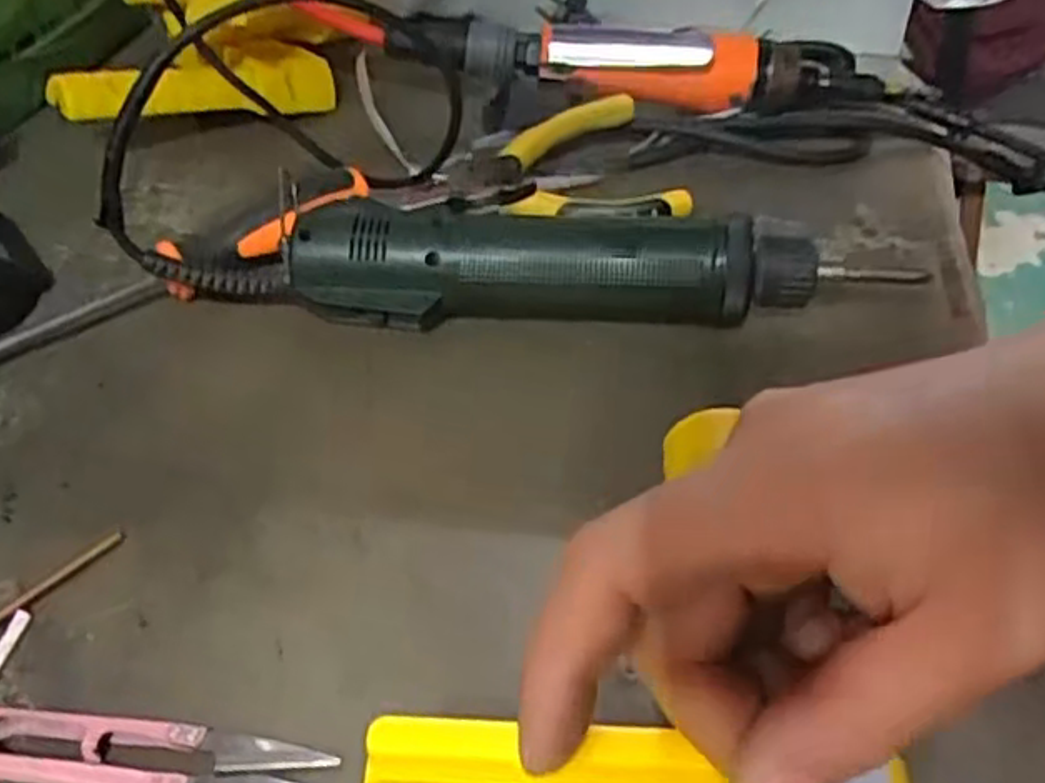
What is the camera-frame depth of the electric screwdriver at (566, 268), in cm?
39.7
